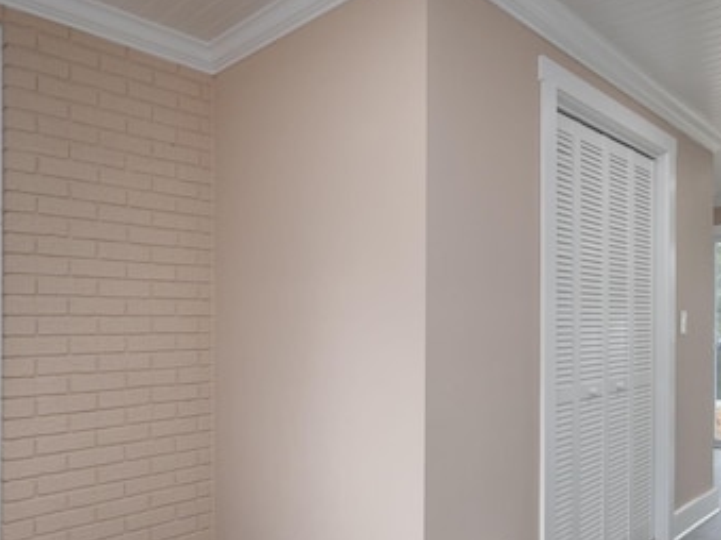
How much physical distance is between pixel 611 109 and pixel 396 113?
1.38 metres

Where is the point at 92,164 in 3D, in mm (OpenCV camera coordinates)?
(-1075, -411, 2288)

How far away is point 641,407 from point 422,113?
87.1 inches

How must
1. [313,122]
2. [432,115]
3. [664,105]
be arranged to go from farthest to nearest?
1. [664,105]
2. [313,122]
3. [432,115]

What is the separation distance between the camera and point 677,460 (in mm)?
3296

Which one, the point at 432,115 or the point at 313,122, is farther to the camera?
the point at 313,122

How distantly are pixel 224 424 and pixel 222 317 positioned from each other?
489mm

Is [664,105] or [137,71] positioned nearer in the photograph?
[137,71]

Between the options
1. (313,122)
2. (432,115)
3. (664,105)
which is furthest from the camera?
(664,105)

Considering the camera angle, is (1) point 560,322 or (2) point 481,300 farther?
(1) point 560,322

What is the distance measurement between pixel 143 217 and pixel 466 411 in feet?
5.11

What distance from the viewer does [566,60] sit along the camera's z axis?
2524 mm

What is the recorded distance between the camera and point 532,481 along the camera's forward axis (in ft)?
7.14

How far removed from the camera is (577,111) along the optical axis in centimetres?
263

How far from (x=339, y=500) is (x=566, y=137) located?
1811 mm

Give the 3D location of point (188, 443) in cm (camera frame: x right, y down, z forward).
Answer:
(-79, 80, 250)

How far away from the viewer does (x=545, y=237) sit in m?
2.29

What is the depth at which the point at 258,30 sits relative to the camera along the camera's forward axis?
2.43 m

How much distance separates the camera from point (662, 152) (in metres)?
3.27

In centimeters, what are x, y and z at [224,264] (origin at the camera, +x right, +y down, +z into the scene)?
(-63, -1, 260)

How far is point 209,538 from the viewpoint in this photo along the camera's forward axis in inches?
99.3

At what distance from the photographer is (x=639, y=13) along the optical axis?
2415 millimetres

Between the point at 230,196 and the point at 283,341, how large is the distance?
742 mm
